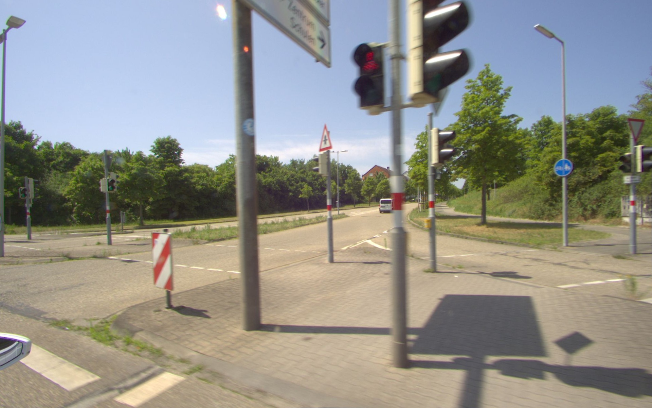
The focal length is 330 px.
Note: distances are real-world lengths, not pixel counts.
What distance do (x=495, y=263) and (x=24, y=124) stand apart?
163 ft

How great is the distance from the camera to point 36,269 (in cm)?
873

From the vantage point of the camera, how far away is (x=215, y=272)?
8.05m

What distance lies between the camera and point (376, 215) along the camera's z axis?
39307mm

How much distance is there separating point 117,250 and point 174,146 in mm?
37313

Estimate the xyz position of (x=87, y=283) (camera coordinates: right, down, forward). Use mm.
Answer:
(-5013, 1461, 6982)

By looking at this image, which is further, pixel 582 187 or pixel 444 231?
pixel 582 187

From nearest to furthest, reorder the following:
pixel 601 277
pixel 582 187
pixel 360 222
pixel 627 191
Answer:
pixel 601 277 < pixel 627 191 < pixel 582 187 < pixel 360 222

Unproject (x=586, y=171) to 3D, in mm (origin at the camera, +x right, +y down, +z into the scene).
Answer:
(16766, -2424, 21519)

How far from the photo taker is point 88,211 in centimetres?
3707

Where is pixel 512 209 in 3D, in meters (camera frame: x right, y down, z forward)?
(15.84, -0.04, 28.40)

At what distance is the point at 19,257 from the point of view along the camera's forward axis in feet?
33.2

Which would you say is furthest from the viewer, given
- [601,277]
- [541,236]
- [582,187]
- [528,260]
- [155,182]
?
[155,182]

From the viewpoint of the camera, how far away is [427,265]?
877 cm

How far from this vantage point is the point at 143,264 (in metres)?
9.39

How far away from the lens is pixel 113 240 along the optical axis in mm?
17132

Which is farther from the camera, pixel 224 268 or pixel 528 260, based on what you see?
pixel 528 260

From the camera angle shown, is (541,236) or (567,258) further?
(541,236)

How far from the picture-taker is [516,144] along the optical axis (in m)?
18.1

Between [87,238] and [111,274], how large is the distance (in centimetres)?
1369

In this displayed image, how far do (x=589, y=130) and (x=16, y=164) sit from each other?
53533 millimetres

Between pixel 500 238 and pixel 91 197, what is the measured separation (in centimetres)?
4066

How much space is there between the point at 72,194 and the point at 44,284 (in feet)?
127
